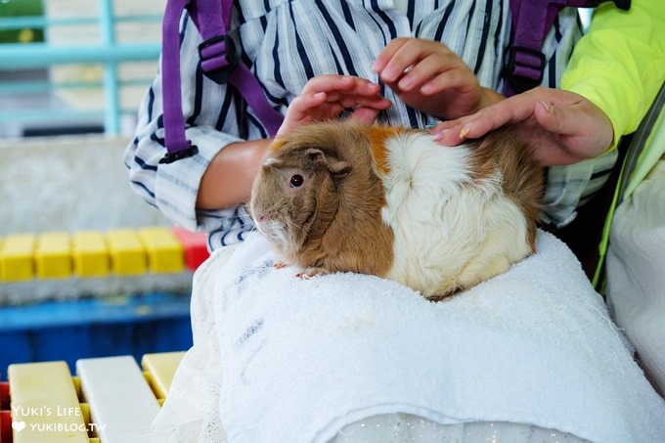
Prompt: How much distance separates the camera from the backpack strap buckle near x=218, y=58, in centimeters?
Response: 123 cm.

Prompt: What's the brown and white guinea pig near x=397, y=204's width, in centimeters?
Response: 13 cm.

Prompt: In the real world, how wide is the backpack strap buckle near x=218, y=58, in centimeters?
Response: 4 cm.

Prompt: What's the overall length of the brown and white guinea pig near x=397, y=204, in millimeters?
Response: 241 mm.

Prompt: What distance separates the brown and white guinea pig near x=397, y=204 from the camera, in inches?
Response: 43 in.

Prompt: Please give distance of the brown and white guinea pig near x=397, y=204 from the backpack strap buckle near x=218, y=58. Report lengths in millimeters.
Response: 256 mm.

